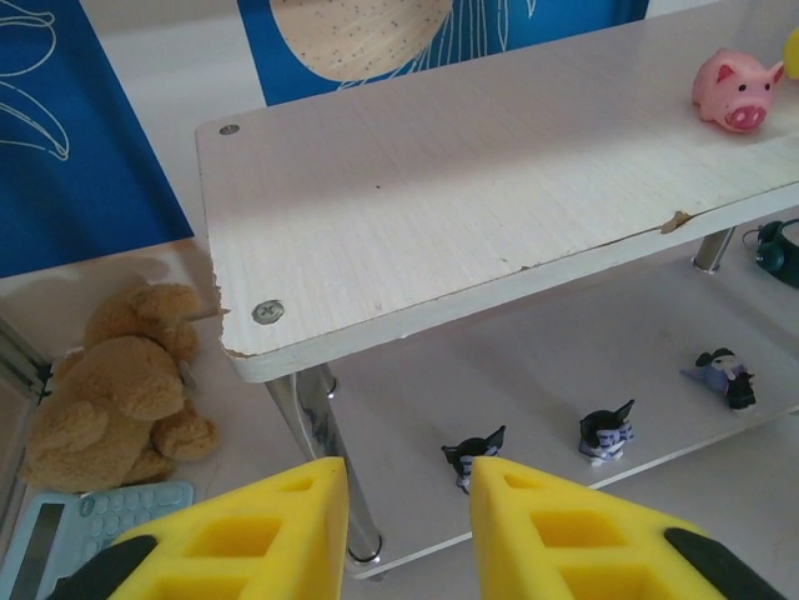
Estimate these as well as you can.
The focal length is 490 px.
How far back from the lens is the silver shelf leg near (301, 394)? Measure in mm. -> 215 millimeters
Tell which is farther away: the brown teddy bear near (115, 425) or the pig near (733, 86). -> the brown teddy bear
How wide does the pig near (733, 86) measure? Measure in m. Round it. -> 0.04 meters
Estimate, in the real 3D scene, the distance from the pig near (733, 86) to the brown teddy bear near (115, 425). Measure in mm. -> 527 millimeters
